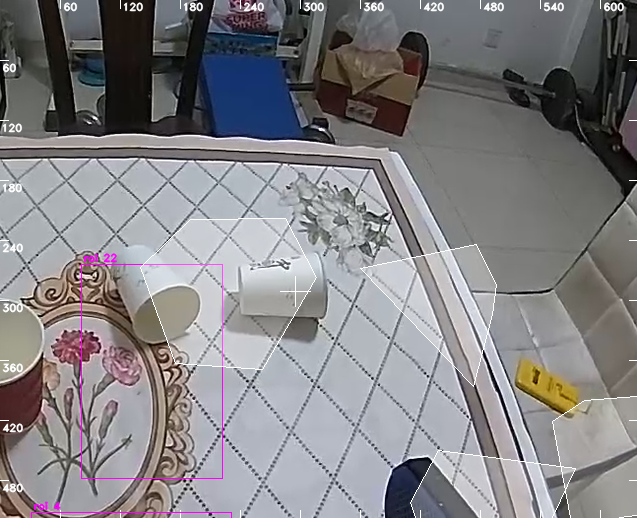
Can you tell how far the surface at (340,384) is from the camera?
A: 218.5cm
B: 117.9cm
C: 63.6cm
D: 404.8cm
C
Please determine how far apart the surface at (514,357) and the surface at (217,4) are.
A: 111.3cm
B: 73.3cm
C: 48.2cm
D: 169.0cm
D
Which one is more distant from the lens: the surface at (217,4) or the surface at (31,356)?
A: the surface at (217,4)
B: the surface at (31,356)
A
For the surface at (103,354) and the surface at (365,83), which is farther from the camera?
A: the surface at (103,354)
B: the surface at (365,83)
B
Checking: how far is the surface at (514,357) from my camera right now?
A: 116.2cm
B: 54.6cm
A
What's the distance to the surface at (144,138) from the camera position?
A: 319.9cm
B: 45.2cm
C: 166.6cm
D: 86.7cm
D
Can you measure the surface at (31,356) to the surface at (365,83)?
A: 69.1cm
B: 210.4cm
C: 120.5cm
B
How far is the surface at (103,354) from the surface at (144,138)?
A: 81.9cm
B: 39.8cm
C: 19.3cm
B
